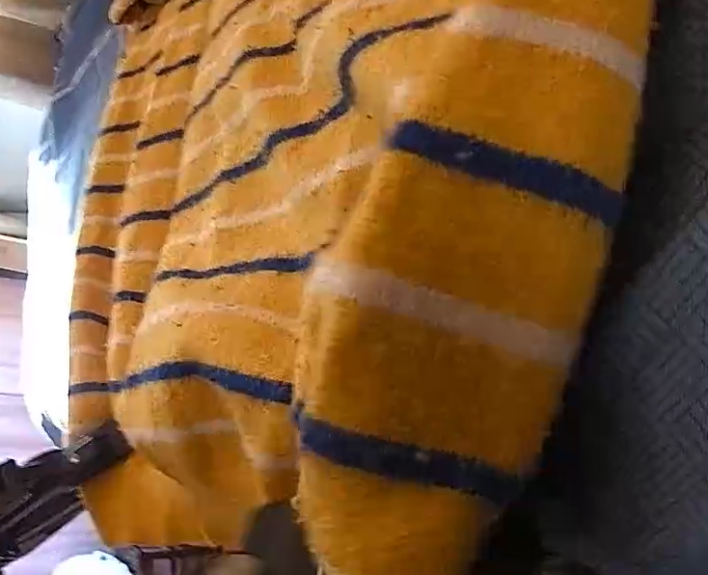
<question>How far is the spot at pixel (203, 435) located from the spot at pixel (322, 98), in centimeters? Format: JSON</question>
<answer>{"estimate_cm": 8.2}</answer>
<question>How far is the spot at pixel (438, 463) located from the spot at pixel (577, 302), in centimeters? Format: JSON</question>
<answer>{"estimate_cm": 2.6}</answer>
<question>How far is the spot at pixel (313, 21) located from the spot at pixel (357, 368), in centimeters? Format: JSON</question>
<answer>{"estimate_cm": 9.6}</answer>
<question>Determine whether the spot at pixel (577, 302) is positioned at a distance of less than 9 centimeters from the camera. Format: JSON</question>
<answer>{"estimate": true}</answer>
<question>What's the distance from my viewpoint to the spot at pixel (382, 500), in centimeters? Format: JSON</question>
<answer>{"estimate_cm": 7.6}</answer>
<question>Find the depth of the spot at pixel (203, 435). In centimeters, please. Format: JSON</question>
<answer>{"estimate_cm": 13.8}</answer>
